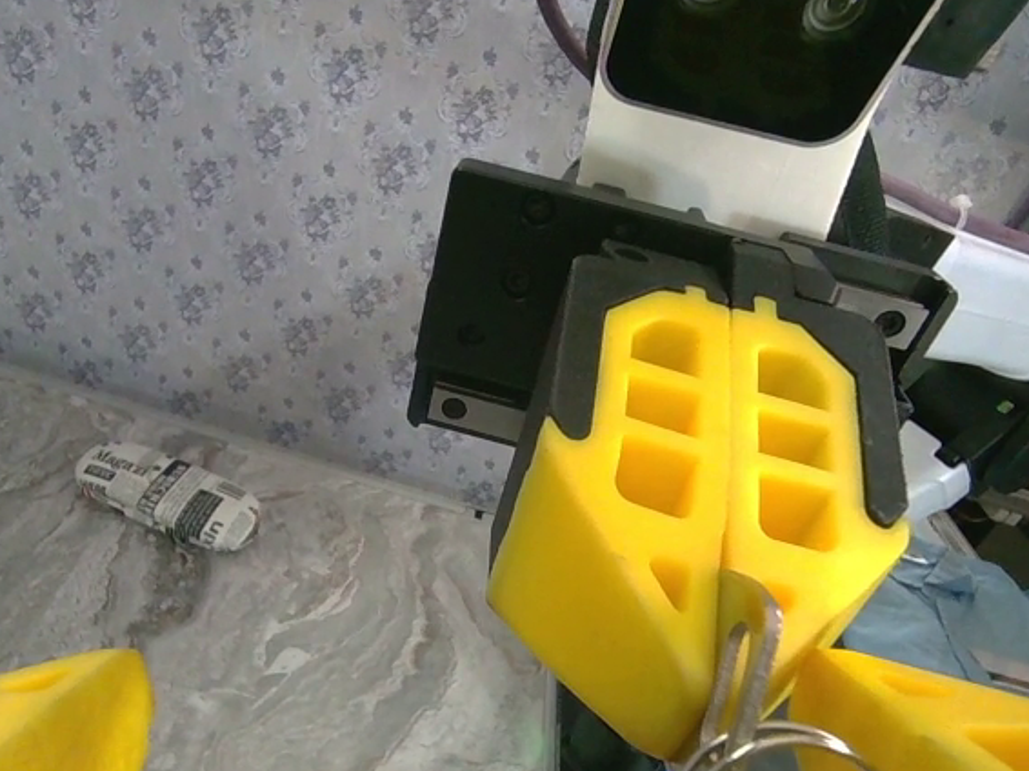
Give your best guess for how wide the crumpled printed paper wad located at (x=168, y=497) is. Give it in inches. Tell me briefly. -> roughly 2.4in
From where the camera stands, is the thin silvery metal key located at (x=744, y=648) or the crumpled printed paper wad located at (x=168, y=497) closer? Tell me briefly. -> The thin silvery metal key is nearer.
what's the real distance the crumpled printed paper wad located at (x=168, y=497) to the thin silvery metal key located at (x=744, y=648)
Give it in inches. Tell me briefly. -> 23.0in or so.
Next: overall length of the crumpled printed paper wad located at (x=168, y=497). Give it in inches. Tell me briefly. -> 6.3in, roughly.
